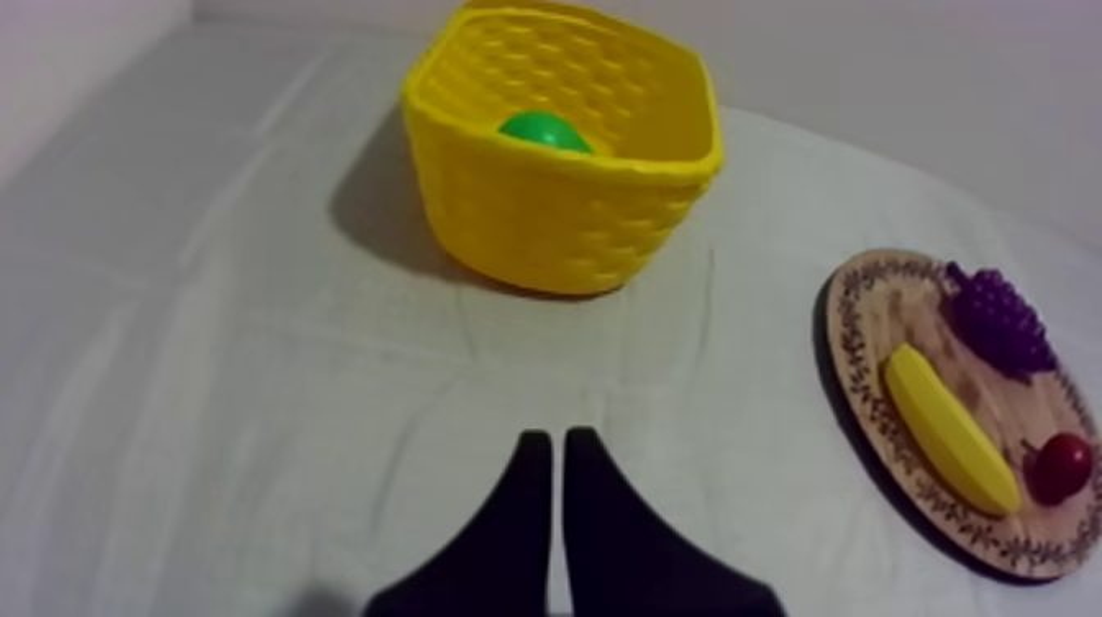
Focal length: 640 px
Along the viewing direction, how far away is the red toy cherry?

approximately 0.349m

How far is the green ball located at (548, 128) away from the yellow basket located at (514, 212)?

approximately 0.119m

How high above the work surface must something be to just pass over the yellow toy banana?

approximately 0.044m

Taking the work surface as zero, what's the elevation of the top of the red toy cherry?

approximately 0.050m

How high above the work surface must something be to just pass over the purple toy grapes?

approximately 0.053m

